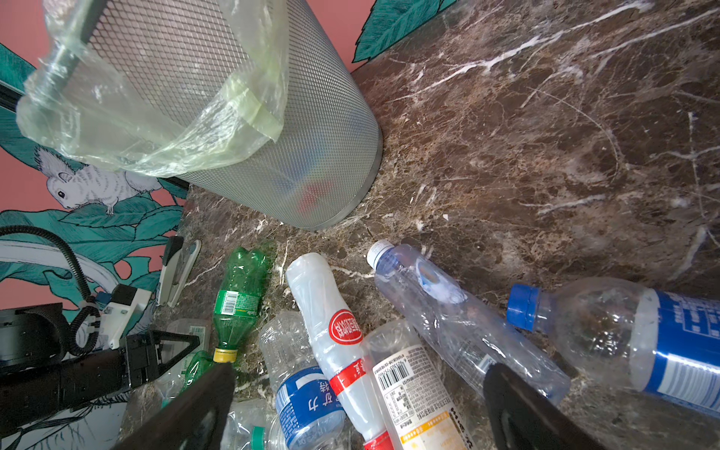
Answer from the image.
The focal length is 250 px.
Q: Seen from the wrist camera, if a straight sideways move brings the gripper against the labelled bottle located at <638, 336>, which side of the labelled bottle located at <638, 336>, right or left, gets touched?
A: left
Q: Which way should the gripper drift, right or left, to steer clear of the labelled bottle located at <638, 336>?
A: left
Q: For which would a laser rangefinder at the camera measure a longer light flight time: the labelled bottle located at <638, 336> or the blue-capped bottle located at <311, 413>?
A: the blue-capped bottle
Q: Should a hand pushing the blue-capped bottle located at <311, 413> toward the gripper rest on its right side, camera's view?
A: no
